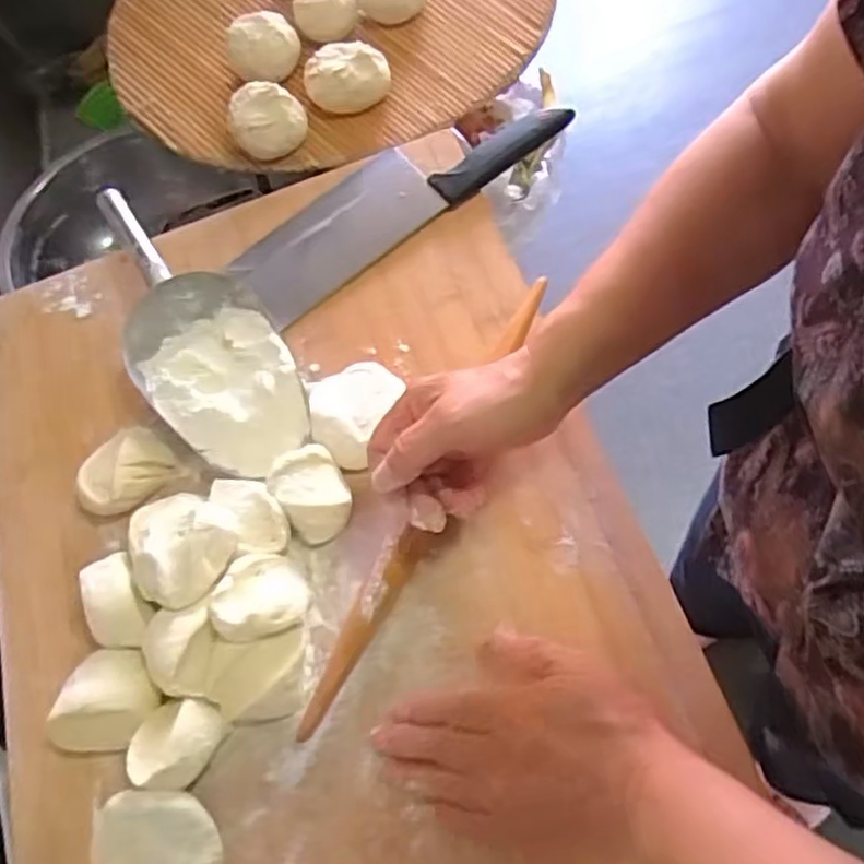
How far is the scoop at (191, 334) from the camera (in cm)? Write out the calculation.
Edge pixels: (99, 194), (295, 448)
Real size ≈ 22.3 cm
Size in the image = sqrt((295 - 99)^2 + (448 - 194)^2) = 321 px
Focal length ≈ 770 px
Depth = focal length * real size / size in the image = 770 * 22.3 / 321 = 53.5 cm
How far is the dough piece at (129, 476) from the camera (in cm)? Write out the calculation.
Edge pixels: (78, 502), (168, 442)
Real size ≈ 7.2 cm
Size in the image = sqrt((168 - 78)^2 + (502 - 442)^2) = 108 px
Depth = focal length * real size / size in the image = 770 * 7.2 / 108 = 51.3 cm
